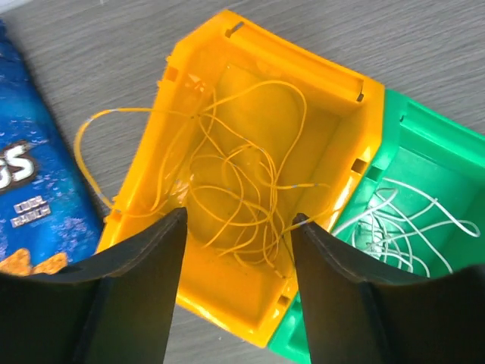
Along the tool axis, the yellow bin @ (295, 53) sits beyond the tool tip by 10.2 cm.
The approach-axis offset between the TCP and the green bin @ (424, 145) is 6.6 cm.
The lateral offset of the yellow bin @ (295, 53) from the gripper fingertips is 3.6 cm right.
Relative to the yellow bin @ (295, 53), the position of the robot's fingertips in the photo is lower.
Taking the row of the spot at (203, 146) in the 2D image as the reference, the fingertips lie below it.
